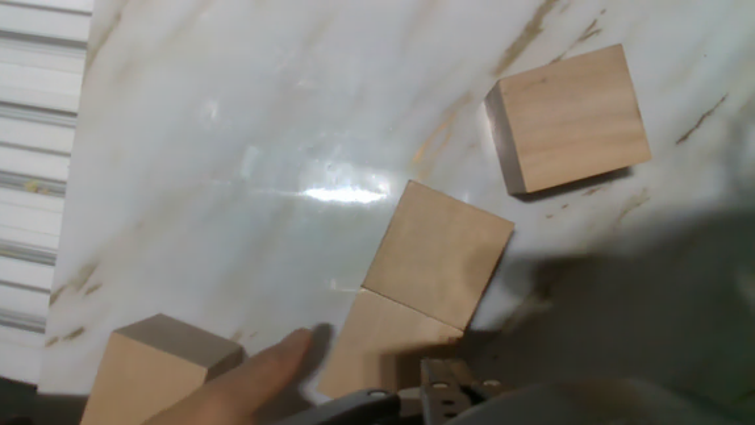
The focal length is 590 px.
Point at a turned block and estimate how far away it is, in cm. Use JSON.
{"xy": [443, 242], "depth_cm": 30.1}
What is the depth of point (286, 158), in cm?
37.0
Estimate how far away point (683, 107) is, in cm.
34.0
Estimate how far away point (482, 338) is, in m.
0.359
